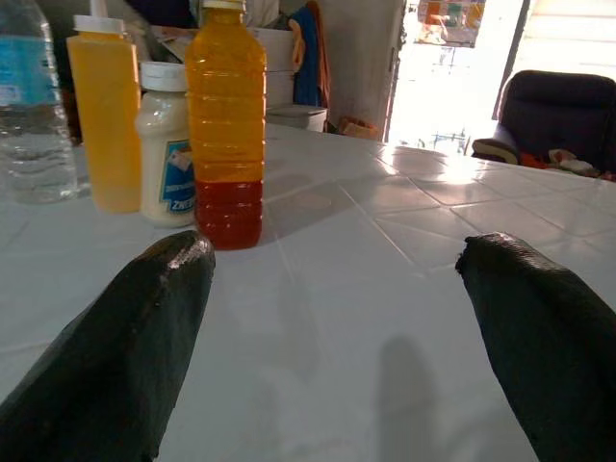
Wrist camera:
Tell me how much more distant pixel (327, 254) is than pixel (138, 328).
Answer:
Approx. 0.266 m
Is the camera closer to pixel (299, 402) than to pixel (320, 183)? (Y/N)
Answer:
Y
pixel (125, 81) or pixel (396, 412) nearer to camera
Answer:
Pixel (396, 412)
does the camera sit more than 0.13 m from pixel (385, 337)
(Y/N)
Answer:
Y
